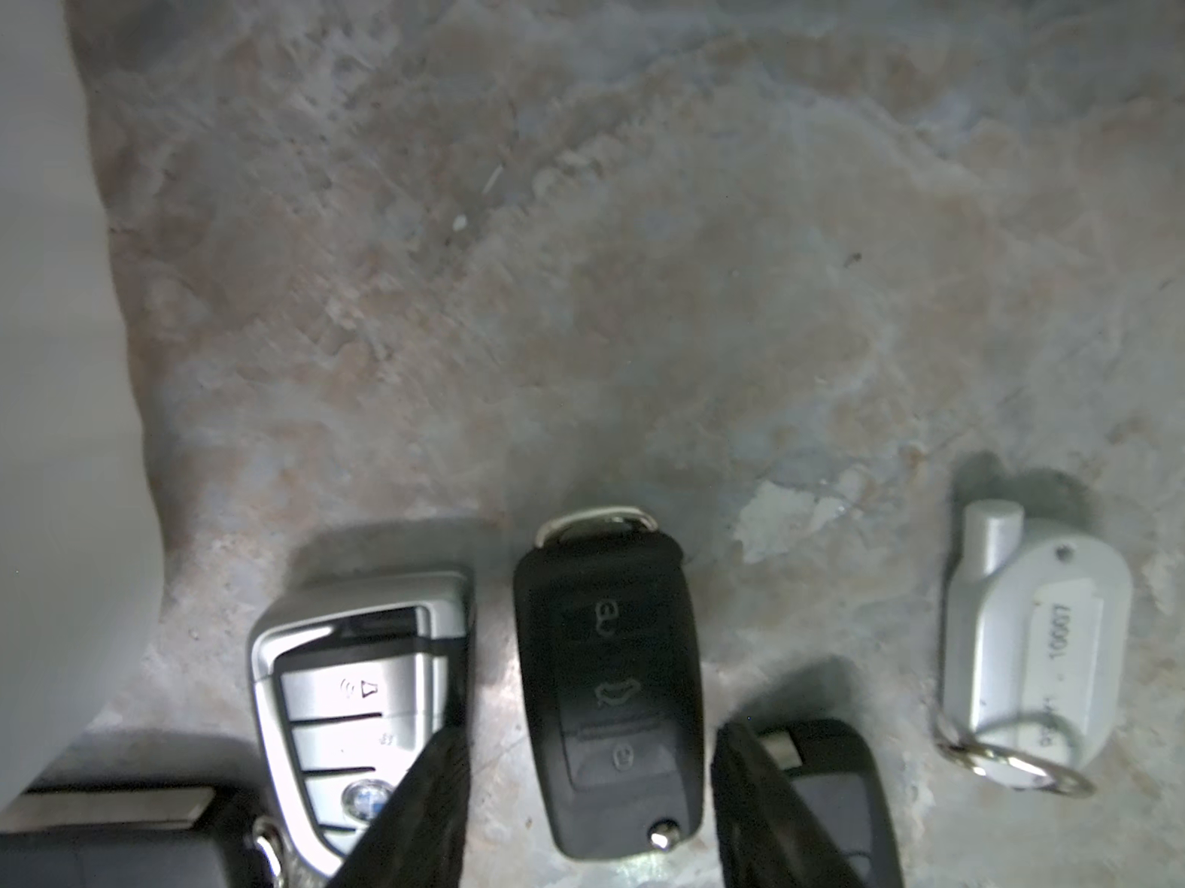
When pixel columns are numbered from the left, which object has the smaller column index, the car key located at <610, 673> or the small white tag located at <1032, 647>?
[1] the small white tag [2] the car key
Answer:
2
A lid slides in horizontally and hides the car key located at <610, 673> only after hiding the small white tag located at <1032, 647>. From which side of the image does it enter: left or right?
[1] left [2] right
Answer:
2
